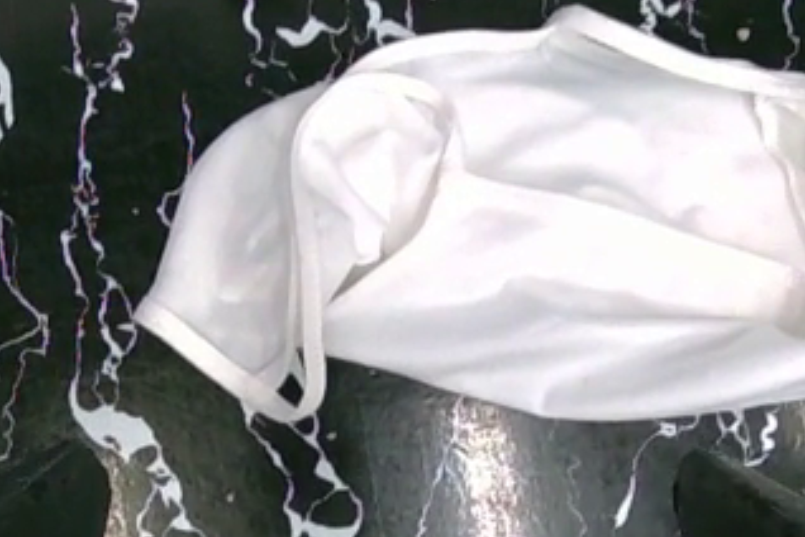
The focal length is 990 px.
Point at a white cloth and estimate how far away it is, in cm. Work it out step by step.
Pixel: (575, 219)
Edge pixels: (669, 46), (687, 411)
Size in the image = sqrt((687 - 669)**2 + (411 - 46)**2) = 365 px
Physical size ~ 12.1 cm
Distance = focal length * physical size / size in the image = 990 * 12.1 / 365 = 32.8 cm
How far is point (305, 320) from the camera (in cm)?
30.8
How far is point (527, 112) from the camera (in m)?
0.343
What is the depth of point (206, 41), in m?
0.343
